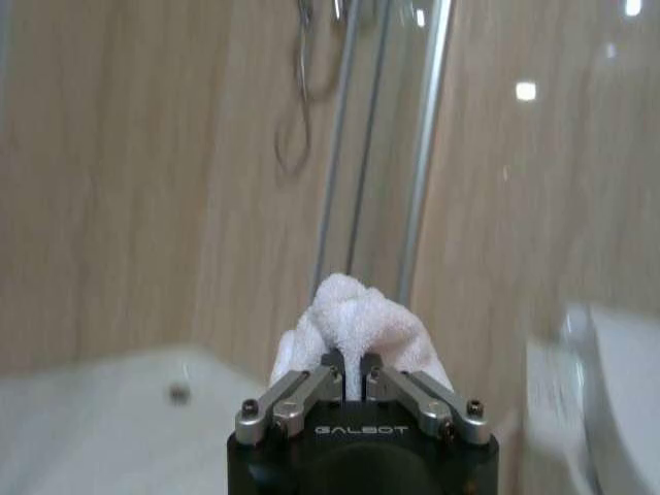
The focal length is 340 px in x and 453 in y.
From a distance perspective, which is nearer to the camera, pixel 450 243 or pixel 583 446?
pixel 583 446

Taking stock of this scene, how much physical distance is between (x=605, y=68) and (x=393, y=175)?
0.573m

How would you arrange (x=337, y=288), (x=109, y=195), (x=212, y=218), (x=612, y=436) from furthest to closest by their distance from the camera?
(x=212, y=218) > (x=109, y=195) > (x=612, y=436) > (x=337, y=288)

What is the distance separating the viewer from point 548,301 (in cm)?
87.0

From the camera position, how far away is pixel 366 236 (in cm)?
109.6

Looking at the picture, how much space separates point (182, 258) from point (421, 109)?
993 mm

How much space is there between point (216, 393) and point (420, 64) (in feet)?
3.575

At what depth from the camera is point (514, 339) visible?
89.8 centimetres

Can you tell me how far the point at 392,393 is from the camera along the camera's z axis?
155 millimetres

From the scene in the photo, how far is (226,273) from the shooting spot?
133.4 centimetres

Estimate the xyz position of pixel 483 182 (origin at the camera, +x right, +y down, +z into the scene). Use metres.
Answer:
(0.430, -0.151, 0.953)

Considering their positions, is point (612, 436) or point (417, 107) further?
point (417, 107)

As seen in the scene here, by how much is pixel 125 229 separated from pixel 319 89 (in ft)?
2.529

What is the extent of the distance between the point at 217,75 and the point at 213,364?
88.3 centimetres

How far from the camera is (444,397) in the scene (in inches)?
5.53

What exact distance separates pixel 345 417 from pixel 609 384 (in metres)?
0.526

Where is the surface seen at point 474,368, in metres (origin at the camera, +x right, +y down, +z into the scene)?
(0.399, 0.247, 0.933)

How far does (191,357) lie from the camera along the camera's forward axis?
1332 millimetres

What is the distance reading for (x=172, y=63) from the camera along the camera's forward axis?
1.197 metres

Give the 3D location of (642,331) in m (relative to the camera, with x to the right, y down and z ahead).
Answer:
(0.569, 0.110, 0.605)

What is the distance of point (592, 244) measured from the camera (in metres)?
0.832

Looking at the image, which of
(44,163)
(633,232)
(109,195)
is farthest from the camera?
(109,195)

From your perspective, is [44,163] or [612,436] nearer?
[612,436]
